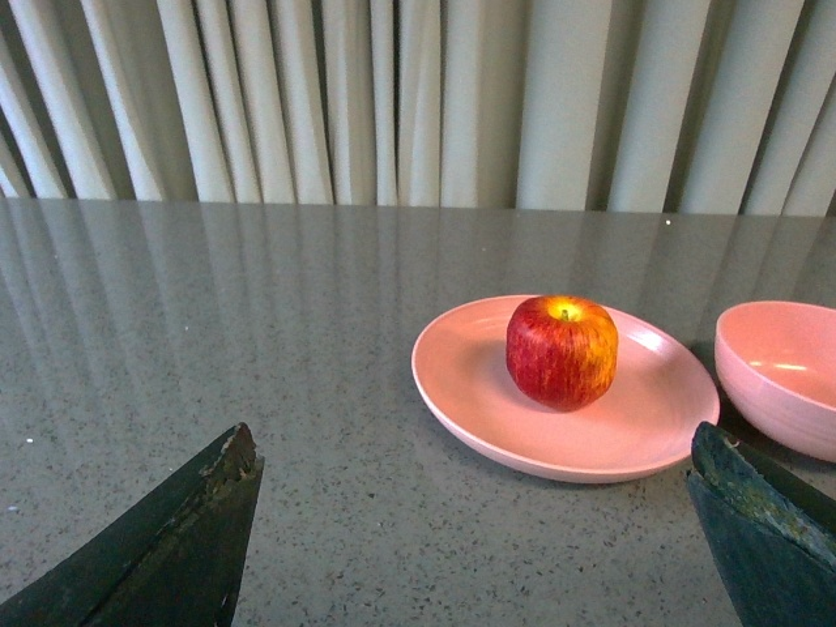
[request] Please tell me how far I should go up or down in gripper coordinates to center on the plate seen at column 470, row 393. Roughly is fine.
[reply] 148 mm down.
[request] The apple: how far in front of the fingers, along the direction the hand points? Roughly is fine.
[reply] 178 mm.
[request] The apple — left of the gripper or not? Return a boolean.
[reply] False
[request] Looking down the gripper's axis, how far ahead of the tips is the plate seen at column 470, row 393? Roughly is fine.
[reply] 202 mm.
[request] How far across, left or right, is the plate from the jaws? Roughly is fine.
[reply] 27 mm to the right.
